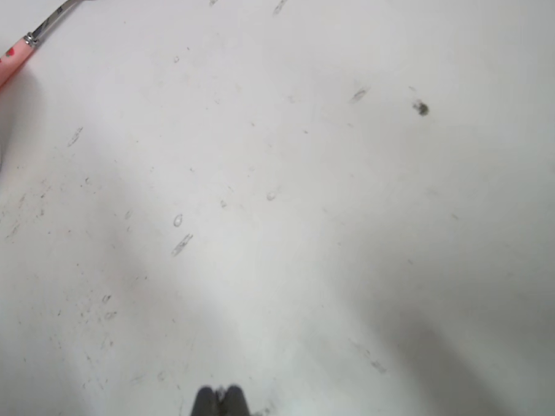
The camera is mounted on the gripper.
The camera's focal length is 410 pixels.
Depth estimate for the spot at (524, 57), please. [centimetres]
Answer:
Roughly 15.7 centimetres.
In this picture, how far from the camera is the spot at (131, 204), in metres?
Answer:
0.196 metres or so.
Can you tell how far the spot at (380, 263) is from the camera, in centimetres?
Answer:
Estimated at 15.5 centimetres.
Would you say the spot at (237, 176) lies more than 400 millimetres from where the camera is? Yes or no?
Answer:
No
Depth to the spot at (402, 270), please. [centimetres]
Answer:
15.2 centimetres from the camera.
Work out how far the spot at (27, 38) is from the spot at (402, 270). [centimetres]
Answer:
~26.1 centimetres
